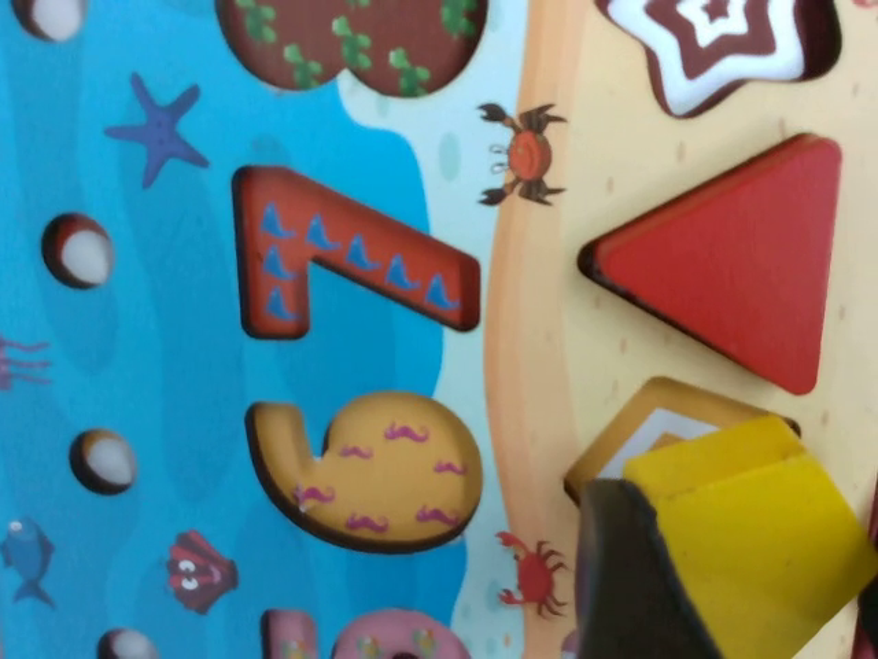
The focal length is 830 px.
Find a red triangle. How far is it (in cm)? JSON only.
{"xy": [734, 262], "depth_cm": 11.7}
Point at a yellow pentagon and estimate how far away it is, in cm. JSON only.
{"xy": [753, 525], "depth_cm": 10.9}
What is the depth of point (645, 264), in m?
0.117
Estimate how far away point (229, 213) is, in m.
0.129
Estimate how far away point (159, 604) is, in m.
0.148
